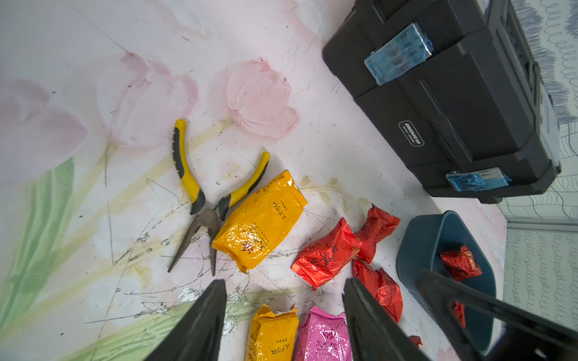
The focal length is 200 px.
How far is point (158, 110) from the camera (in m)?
0.220
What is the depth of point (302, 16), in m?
0.341
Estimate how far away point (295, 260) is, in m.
0.274
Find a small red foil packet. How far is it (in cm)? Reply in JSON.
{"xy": [326, 256], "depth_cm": 26.4}
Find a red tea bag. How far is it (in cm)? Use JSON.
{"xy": [460, 265], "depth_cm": 41.0}
